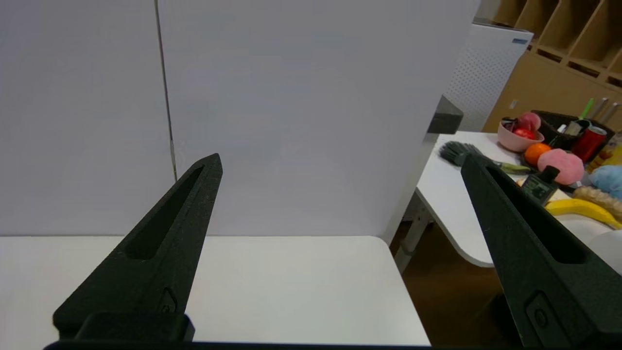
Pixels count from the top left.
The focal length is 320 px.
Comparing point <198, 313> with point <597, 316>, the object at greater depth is point <198, 313>.
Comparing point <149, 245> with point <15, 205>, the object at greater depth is point <15, 205>.
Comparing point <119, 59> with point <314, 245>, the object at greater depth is point <314, 245>.
